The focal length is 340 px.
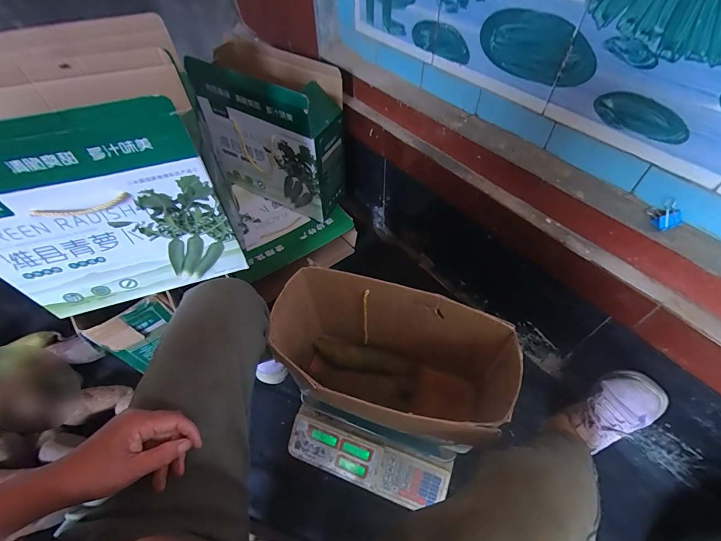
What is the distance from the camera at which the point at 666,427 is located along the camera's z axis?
0.617 metres

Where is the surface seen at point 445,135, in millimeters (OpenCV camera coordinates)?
(163, -259, 658)

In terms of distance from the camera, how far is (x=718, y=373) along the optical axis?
0.458m

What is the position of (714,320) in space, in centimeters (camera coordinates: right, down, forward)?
(46.9, 6.7, 45.3)

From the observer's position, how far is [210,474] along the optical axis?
39.7 centimetres

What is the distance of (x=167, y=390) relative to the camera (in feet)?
1.215

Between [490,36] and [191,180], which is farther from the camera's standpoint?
[490,36]

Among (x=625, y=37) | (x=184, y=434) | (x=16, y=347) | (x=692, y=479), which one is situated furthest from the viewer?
(x=16, y=347)

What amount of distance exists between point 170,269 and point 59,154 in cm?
25.1

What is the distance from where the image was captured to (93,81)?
0.449 meters

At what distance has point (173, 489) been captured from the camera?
0.366 meters

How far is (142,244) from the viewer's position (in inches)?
21.36

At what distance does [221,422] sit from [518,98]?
0.654 m

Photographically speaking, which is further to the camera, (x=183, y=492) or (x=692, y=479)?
(x=692, y=479)

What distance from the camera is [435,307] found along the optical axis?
21.78 inches

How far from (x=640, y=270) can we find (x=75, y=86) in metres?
0.820

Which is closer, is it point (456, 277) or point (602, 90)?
point (602, 90)

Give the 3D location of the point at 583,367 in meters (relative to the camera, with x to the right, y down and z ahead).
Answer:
(0.482, 0.210, 0.742)

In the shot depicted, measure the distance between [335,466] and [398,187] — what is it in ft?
2.216

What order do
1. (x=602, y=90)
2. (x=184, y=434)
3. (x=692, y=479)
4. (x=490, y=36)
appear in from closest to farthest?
(x=184, y=434)
(x=602, y=90)
(x=490, y=36)
(x=692, y=479)

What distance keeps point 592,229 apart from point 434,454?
474mm

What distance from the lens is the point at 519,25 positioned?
507mm

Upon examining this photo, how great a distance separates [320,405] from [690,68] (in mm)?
742
